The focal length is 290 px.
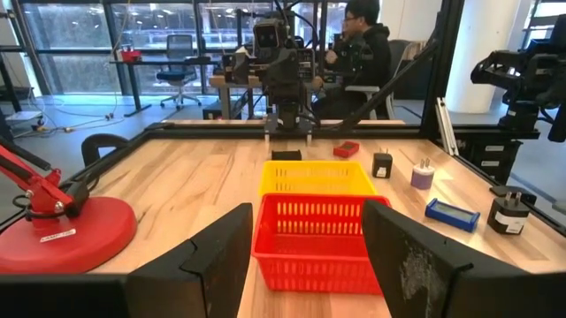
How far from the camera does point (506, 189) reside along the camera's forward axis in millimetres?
473

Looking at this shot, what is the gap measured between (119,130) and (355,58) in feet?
9.562

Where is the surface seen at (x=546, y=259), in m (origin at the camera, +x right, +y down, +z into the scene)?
(0.307, 0.115, 0.332)

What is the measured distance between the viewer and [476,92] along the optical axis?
368.8 cm

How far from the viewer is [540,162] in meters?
2.653

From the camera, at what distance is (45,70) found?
14.182ft

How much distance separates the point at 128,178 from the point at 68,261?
0.248 meters

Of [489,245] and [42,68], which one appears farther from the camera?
[42,68]

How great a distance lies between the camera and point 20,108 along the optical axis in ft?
12.420

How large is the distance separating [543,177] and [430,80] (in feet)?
8.175

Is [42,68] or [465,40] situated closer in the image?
[465,40]

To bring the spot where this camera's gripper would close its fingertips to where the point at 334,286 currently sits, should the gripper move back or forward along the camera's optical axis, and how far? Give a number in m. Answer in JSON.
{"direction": "forward", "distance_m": 0.171}

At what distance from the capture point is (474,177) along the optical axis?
1.738ft

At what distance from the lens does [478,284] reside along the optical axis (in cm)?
5.1

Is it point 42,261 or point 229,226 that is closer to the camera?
point 229,226

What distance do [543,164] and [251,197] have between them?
3.246 m

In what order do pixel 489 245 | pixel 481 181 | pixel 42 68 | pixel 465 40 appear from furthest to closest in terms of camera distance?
pixel 42 68 > pixel 465 40 > pixel 481 181 > pixel 489 245

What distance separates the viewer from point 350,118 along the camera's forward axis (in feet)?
2.396

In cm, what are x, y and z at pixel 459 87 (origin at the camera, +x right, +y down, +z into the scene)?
(225.7, -96.6, 366.8)

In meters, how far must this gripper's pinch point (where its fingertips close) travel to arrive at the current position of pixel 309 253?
0.250

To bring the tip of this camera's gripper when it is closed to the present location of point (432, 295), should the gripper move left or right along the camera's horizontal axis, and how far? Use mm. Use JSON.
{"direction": "right", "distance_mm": 23}

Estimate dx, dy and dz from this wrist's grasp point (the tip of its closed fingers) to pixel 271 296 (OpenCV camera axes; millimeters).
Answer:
(-24, 117, 177)

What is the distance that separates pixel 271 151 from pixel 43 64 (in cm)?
534.2

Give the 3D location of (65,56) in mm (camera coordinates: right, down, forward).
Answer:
(-3294, -1591, 4259)

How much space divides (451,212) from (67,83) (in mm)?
5557

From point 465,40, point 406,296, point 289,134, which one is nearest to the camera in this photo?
point 406,296

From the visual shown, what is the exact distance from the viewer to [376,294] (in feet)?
0.940
